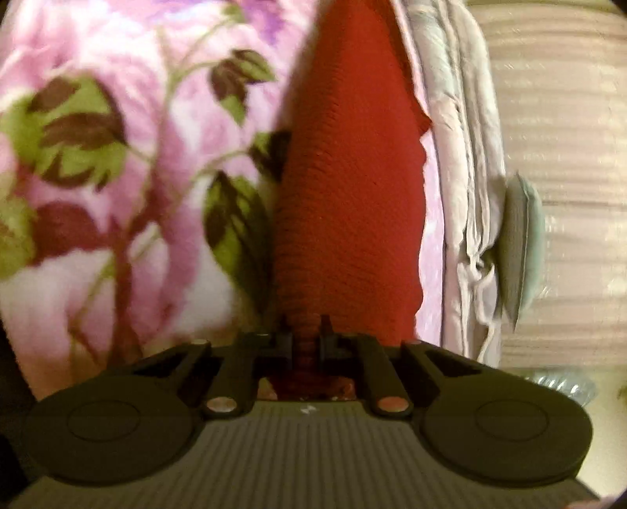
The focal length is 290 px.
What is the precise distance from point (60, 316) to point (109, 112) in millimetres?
93

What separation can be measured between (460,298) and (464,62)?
1.986 ft

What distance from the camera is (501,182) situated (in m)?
0.625

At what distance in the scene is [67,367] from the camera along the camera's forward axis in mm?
89

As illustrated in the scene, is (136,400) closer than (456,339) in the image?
Yes

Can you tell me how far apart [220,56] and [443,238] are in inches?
26.59

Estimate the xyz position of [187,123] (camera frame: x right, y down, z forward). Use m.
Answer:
(-0.064, -0.067, 0.138)

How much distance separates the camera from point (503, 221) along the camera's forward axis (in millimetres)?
653

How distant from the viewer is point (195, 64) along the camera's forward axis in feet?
0.449

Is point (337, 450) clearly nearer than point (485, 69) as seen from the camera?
Yes

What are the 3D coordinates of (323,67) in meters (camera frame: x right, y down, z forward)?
(0.010, -0.130, 0.182)

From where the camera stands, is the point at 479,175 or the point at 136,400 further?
the point at 479,175

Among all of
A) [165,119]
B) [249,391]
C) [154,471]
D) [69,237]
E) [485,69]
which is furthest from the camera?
[485,69]

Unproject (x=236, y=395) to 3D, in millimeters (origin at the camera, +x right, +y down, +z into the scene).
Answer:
(-17, 35, 64)

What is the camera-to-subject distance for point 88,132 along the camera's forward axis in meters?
0.095

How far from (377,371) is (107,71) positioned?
0.546ft

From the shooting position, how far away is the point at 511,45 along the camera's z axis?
114.4 centimetres

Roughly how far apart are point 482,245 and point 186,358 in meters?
0.750

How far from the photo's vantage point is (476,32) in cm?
52.6

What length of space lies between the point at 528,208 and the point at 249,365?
75.6 cm

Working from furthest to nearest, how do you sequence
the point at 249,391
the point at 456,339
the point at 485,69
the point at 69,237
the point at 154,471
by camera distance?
the point at 456,339
the point at 485,69
the point at 69,237
the point at 249,391
the point at 154,471

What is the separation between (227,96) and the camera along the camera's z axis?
0.515 feet

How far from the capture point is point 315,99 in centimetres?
17.4
